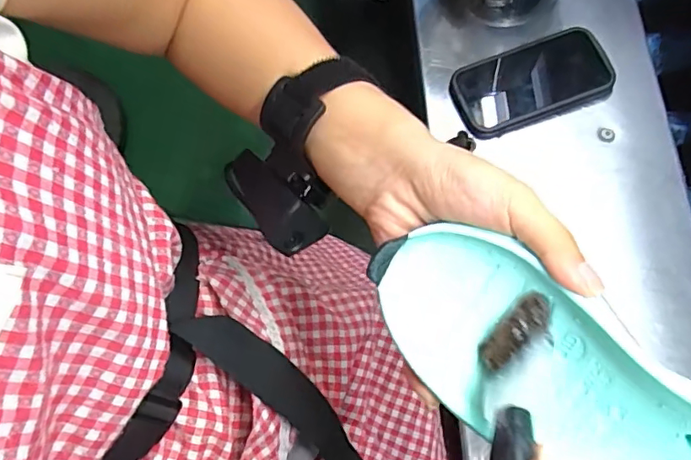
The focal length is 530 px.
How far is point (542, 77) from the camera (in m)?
0.526
